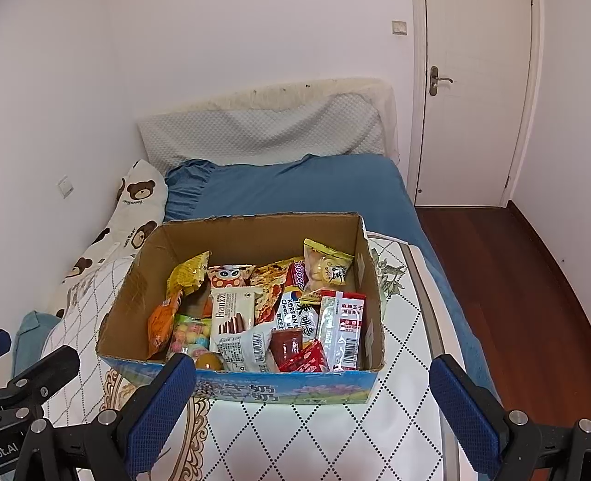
camera-to-open cardboard box at column 134, row 293 distance:
14.5 inches
farthest of the red-and-white packet at column 343, row 331 and the wooden floor at column 522, row 293:
The wooden floor
measured distance the wooden floor at column 522, row 293 to the spot at column 444, row 115:
43.6 inches
distance from camera to the spot at column 430, row 186:
68.3 inches
the white Franzzi wafer pack at column 230, row 309 distance from viewpoint:
14.8 inches
the spot at column 242, row 153 camera distance:
62.5 inches
the open cardboard box at column 134, row 293 / the spot at column 416, row 282 distance:
17.2 inches
